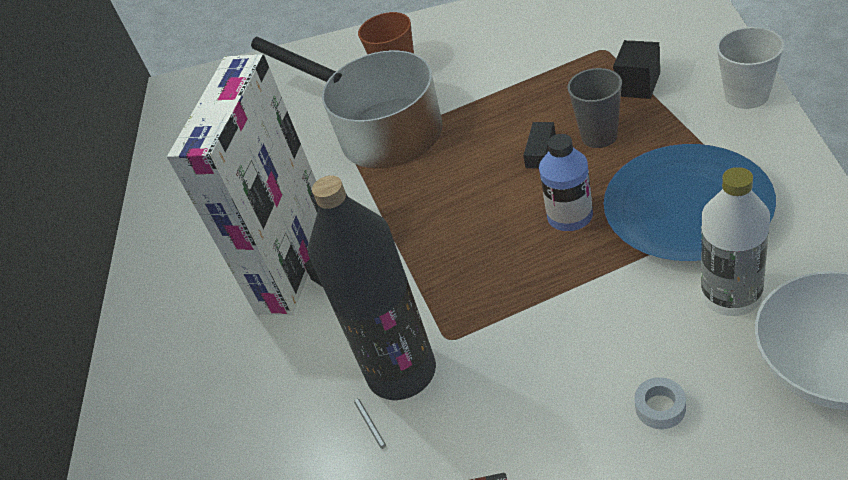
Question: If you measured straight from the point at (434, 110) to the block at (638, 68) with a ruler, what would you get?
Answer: Approx. 0.30 m.

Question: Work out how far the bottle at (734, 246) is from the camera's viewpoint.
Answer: Approx. 0.94 m.

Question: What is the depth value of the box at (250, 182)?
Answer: Approx. 1.06 m.

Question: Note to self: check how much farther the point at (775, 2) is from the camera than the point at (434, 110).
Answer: Approx. 1.46 m.

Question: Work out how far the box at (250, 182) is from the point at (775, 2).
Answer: Approx. 2.28 m.

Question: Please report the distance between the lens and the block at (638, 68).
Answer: Approx. 1.29 m.

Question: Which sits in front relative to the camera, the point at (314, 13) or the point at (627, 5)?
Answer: The point at (627, 5).

